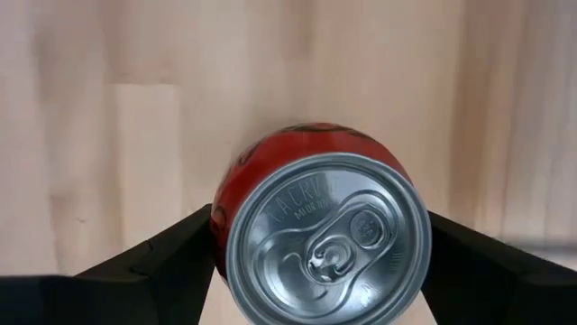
**Question:** In this picture, how far from the camera is the point at [536, 191]? Reply in plain English.
**Answer:** By my estimate, the point at [536, 191] is 23.6 cm from the camera.

**Question:** Estimate the distance between the camera and the point at [14, 199]. Reply in plain English.
**Answer:** The z-distance from the camera to the point at [14, 199] is 20.4 cm.

**Question:** Estimate the camera's range to the point at [163, 183]. Reply in plain English.
**Answer:** The range from the camera to the point at [163, 183] is 21.1 cm.

**Question:** What is the depth value of the point at [68, 248]? Reply in plain English.
**Answer:** The point at [68, 248] is at a depth of 21.2 cm.

**Question:** Checking: how far is the point at [281, 35] from my camera right now? Reply in plain English.
**Answer:** Measured from the camera, the point at [281, 35] is 20.3 cm away.

**Question:** Compute the norm of the vector from the point at [274, 117] to the point at [14, 199]. Reply in plain English.
**Answer:** Between the point at [274, 117] and the point at [14, 199], the distance is 19.1 cm.

**Question:** is the camera less than 14 cm away from the point at [121, 37]
**Answer:** nope

**Question:** Say the depth of the point at [274, 117]. Reply in plain English.
**Answer:** From the lens, the point at [274, 117] is about 21.1 cm away.

